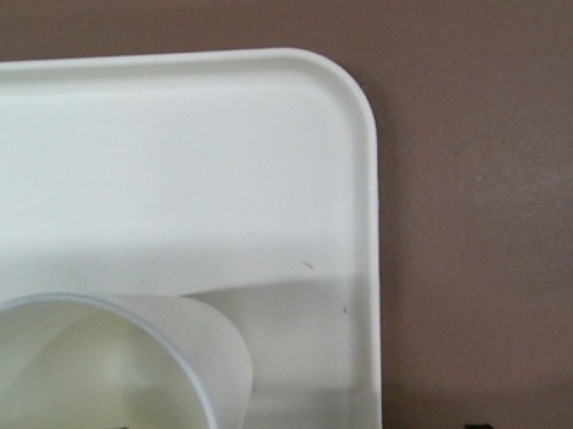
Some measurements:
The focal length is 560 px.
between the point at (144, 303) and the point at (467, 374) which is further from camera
The point at (467, 374).
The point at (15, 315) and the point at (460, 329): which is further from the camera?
The point at (460, 329).
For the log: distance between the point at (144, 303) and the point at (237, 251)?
Roughly 5.1 cm.
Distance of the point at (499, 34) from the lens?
Roughly 20.3 cm.
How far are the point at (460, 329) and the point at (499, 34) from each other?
Roughly 11.0 cm.
